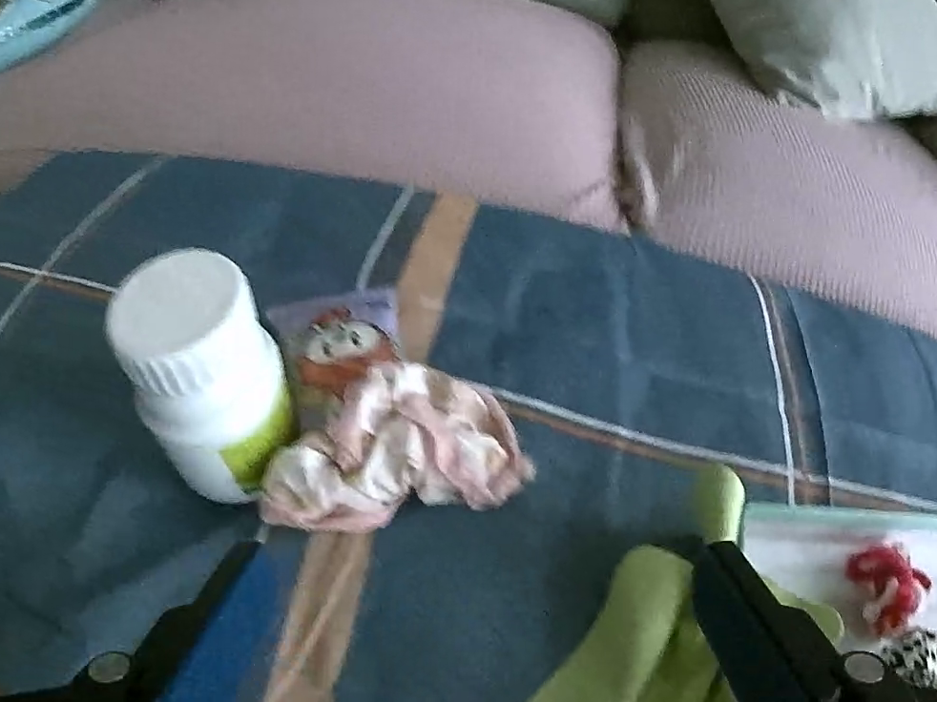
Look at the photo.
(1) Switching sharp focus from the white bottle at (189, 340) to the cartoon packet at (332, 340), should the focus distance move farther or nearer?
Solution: farther
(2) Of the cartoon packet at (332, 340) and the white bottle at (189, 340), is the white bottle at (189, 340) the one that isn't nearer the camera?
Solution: no
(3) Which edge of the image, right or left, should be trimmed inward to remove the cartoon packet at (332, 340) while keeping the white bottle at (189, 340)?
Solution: right
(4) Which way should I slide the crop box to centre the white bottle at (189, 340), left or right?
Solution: left
